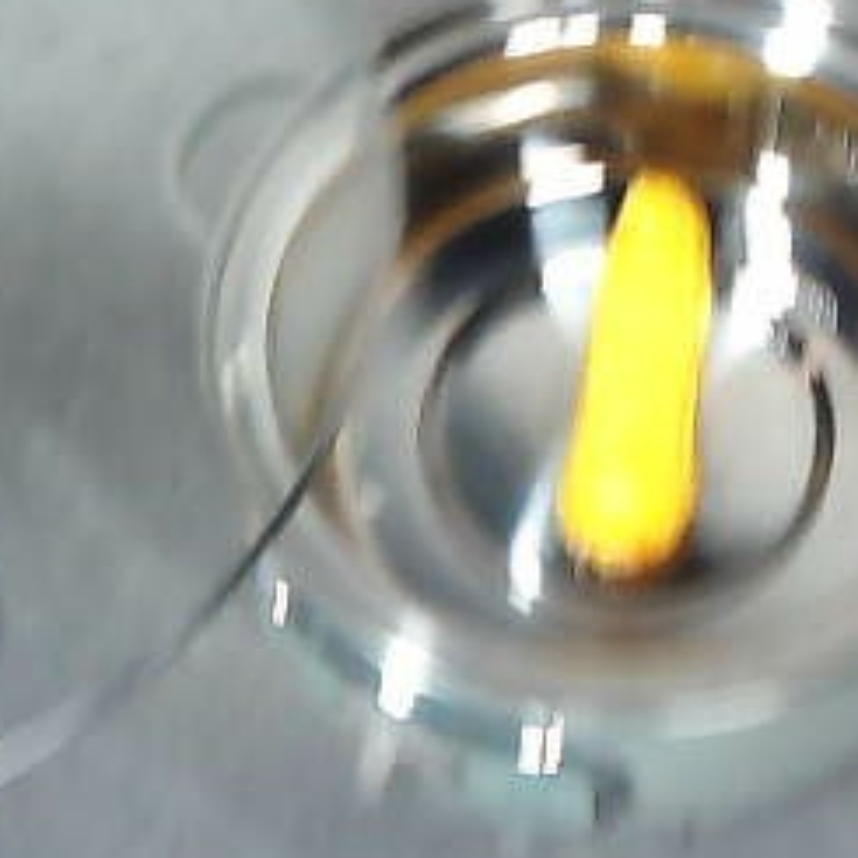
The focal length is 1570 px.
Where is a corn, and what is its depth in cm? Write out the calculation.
Location: (635, 376)
Edges: (612, 581), (683, 181)
Span in pixels = √((683 − 612)² + (581 − 181)²) = 406 px
Physical span ≈ 12.8 cm
Depth = focal length × physical span ÷ span in pixels = 1570 × 12.8 ÷ 406 = 49.5 cm
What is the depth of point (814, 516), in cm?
49.2
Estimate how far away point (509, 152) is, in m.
0.51
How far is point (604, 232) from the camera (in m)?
0.52
